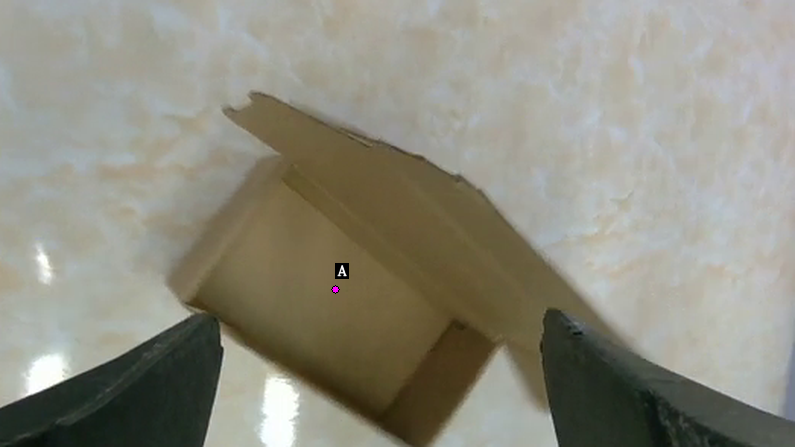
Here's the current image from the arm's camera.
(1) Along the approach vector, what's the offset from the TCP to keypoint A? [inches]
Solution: 5.8 inches.
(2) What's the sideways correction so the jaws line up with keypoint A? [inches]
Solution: Left 1.1 inches.
